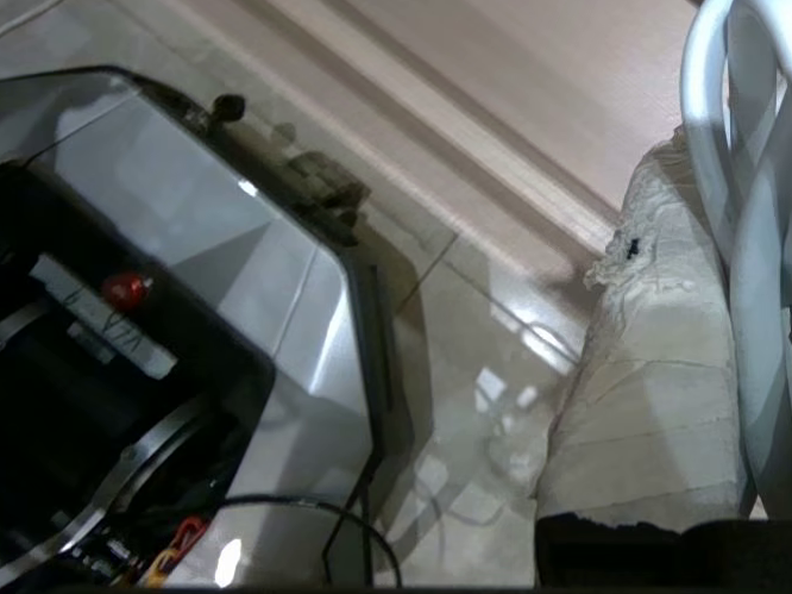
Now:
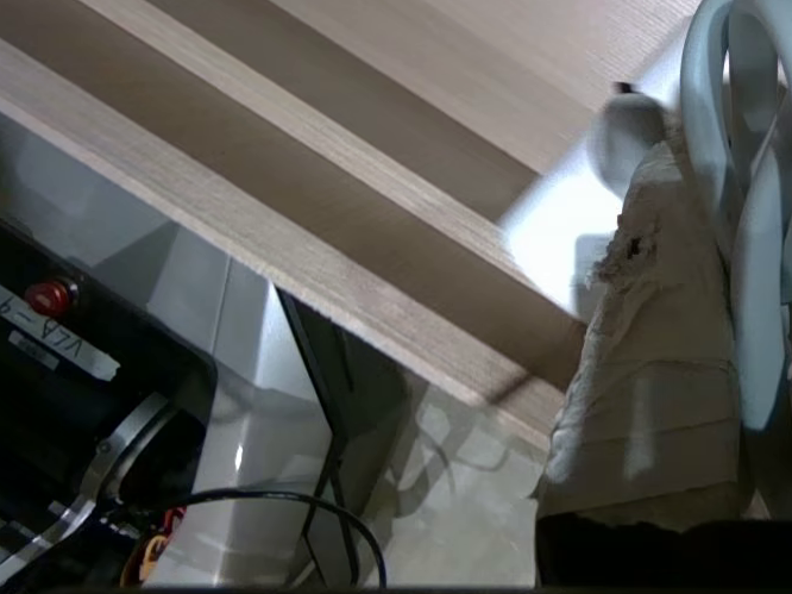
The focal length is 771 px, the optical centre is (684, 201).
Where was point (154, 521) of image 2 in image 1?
[164, 537]
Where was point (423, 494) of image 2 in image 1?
[411, 547]
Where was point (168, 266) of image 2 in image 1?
[246, 268]
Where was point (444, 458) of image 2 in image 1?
[437, 510]
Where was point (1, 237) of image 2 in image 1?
[86, 229]
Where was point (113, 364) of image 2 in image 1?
[169, 362]
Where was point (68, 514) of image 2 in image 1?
[72, 526]
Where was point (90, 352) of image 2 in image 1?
[148, 349]
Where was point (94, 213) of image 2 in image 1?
[183, 215]
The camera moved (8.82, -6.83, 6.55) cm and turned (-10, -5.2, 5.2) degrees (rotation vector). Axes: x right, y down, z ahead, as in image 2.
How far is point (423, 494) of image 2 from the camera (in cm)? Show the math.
Match in image 1: (411, 547)
Lens distortion: small
With the camera's turn undone = (411, 547) rotated by (10, 5.2, -5.2) degrees = (525, 407)
Disparity in x = 525 - 423 = 102 px
Pixels from centre = 525 - 684 = -159 px
Depth = (focal length * move right - pixels from centre * move ahead) / disparity = (771 * 8.82 - (-159) * 6.55) / 102 = (6800.22 - (-1041.45)) / 102 = 7841.67 / 102 = 76.9 cm
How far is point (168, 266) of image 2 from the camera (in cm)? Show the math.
Match in image 1: (246, 268)
Lens distortion: small
With the camera's turn undone = (246, 268) rotated by (10, 5.2, -5.2) degrees = (337, 168)
Disparity in x = 337 - 168 = 169 px
Pixels from centre = 337 - 684 = -347 px
Depth = (focal length * move right - pixels from centre * move ahead) / disparity = (771 * 8.82 - (-347) * 6.55) / 169 = (6800.22 - (-2272.85)) / 169 = 9073.07 / 169 = 53.7 cm
